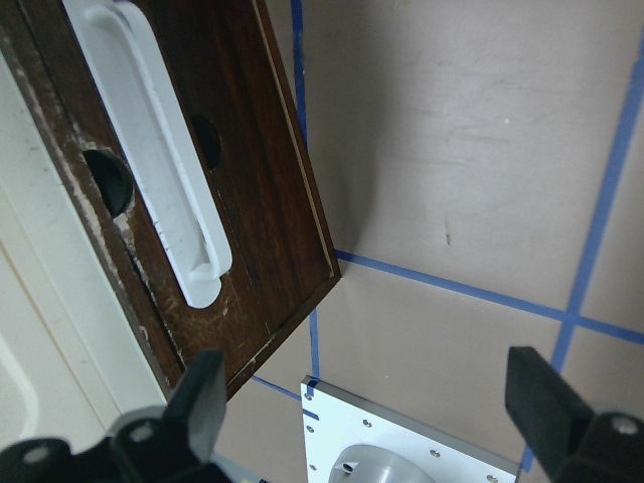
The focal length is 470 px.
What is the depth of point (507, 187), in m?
0.34
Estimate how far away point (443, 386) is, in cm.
46.6
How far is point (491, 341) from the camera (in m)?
0.41
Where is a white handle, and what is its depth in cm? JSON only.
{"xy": [117, 40], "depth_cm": 24.8}
